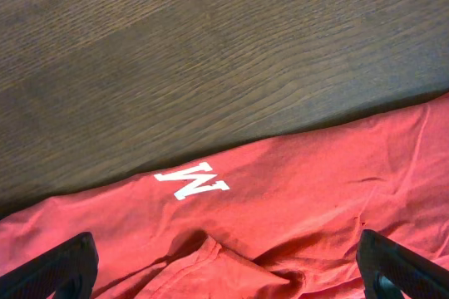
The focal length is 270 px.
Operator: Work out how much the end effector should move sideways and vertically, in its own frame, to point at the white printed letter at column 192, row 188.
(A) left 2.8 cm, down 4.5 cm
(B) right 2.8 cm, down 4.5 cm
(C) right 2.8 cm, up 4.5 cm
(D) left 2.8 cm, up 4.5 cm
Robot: (A)
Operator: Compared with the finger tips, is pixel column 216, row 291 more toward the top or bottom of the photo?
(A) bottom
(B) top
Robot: (A)
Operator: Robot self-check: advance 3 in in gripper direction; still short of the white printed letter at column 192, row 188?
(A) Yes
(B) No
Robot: (A)
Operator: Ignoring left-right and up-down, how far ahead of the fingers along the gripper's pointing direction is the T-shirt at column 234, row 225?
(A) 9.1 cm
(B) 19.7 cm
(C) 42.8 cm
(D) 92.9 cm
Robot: (A)
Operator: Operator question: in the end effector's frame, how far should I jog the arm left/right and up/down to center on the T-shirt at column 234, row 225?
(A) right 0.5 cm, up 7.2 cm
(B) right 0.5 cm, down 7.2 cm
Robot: (B)
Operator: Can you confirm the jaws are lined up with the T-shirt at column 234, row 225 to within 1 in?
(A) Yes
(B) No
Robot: (B)
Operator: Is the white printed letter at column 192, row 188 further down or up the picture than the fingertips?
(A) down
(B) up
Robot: (B)
